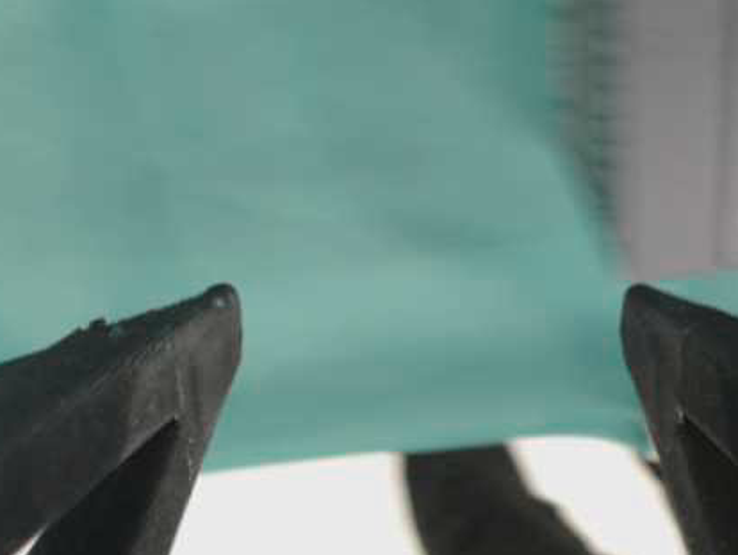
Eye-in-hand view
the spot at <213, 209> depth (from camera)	43 centimetres
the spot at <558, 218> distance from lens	44 centimetres
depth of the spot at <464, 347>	46 centimetres
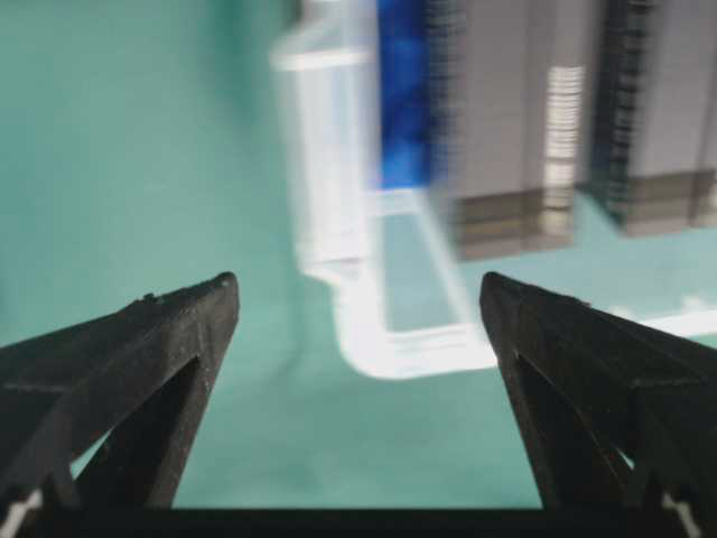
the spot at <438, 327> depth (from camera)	30 centimetres
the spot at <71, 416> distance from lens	10 centimetres
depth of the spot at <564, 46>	28 centimetres
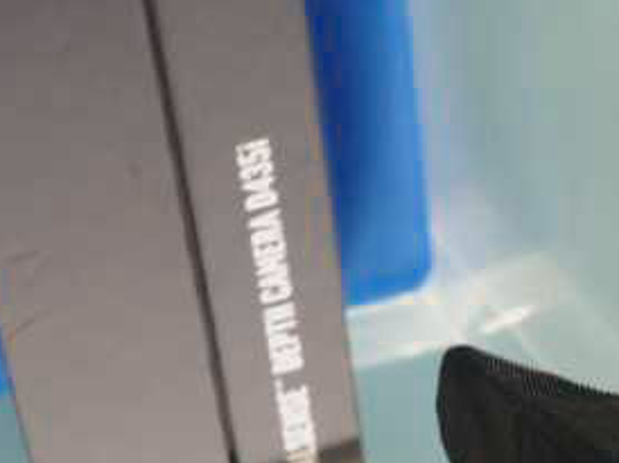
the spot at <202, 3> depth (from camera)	20 centimetres
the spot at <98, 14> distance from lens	20 centimetres
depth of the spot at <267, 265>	22 centimetres
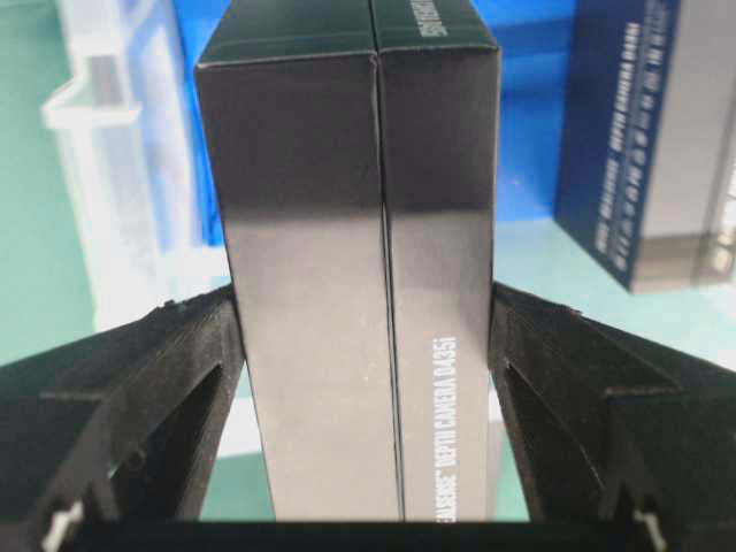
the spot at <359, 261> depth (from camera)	15 centimetres
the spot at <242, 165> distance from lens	13 centimetres
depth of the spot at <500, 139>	40 centimetres
